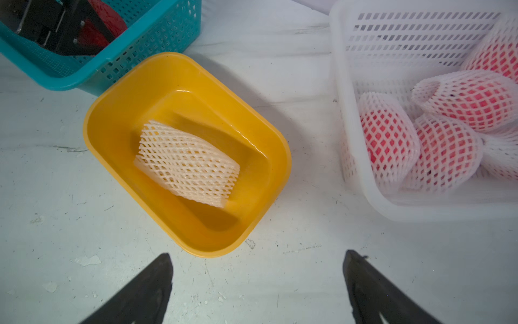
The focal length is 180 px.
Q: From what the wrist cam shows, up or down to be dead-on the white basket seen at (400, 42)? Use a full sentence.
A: Aiming the end effector at the white basket requires, in the camera image, a move up.
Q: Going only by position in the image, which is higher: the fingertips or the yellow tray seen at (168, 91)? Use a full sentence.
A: In the image, the yellow tray seen at (168, 91) appears higher than the fingertips.
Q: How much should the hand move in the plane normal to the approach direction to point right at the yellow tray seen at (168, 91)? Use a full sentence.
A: Lining the jaws up with the yellow tray requires a translation of 145 millimetres to the left and 46 millimetres up.
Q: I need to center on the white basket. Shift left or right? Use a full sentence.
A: For alignment with the white basket, the direction of travel is right.
